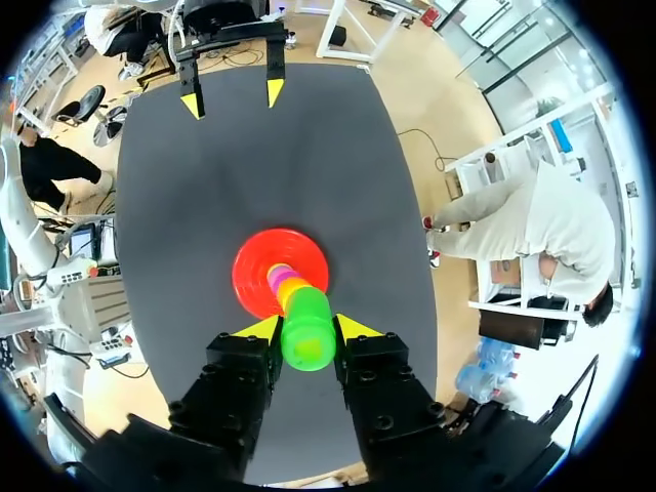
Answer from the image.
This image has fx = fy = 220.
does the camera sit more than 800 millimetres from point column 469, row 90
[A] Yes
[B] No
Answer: A
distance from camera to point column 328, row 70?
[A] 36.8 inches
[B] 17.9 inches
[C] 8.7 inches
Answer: B
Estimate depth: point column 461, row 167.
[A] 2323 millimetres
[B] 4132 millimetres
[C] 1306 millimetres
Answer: C
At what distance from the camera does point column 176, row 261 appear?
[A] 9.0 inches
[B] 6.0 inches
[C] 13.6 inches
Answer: C
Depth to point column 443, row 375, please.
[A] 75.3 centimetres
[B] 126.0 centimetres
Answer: B
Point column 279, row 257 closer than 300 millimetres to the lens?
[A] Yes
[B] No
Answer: B
